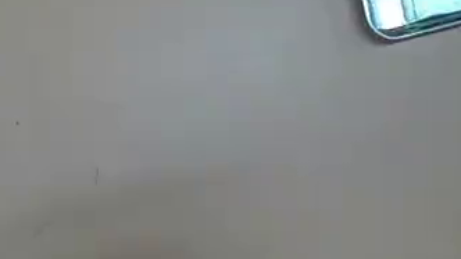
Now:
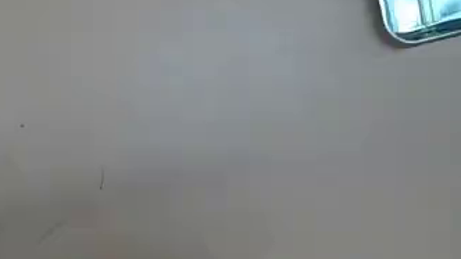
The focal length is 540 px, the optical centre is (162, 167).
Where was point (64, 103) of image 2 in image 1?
[60, 101]
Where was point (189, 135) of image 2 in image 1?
[181, 130]
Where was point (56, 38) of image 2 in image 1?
[51, 38]
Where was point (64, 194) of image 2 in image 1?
[60, 189]
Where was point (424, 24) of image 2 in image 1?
[407, 20]
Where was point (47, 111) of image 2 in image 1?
[44, 109]
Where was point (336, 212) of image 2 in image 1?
[325, 204]
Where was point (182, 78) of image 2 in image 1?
[173, 75]
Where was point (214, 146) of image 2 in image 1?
[205, 140]
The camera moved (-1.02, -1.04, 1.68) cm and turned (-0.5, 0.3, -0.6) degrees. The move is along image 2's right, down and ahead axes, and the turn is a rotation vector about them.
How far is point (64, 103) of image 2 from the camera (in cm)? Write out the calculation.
Match in image 1: (60, 101)
Lens distortion: small
Corrected for the turn = (60, 101) rotated by (0.5, -0.3, 0.6) degrees = (58, 95)
Shift in y = 95 - 103 = -8 px, too small to triangulate
Estimated depth ≈ 53.0 cm
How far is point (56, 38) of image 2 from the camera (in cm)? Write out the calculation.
Match in image 1: (51, 38)
Lens distortion: small
Corrected for the turn = (51, 38) rotated by (0.5, -0.3, 0.6) degrees = (49, 32)
Shift in x = 49 - 56 = -7 px, too small to triangulate
Estimated depth ≈ 52.4 cm
